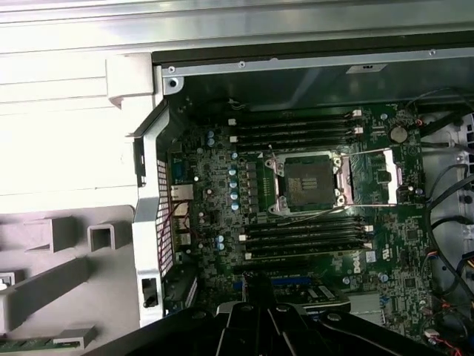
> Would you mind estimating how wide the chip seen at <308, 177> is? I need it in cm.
5.8
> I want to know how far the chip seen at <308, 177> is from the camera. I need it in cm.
35.1
